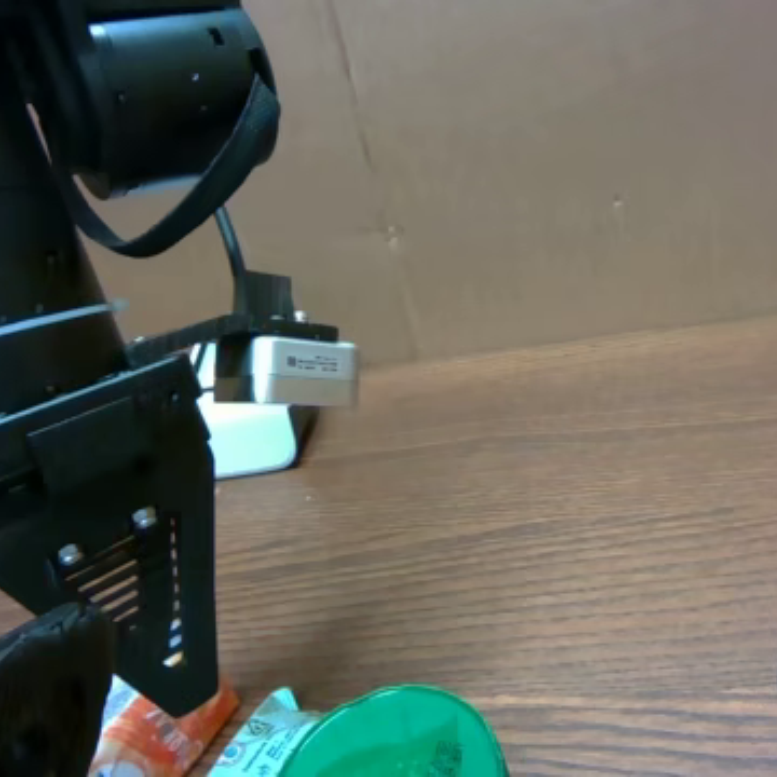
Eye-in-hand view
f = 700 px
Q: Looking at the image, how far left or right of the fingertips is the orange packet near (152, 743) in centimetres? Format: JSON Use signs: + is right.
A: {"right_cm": -12.2}
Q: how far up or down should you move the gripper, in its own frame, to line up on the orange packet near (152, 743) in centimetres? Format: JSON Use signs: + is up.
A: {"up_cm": -17.8}
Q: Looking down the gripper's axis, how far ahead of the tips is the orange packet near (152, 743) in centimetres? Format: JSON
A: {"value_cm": 12.3}
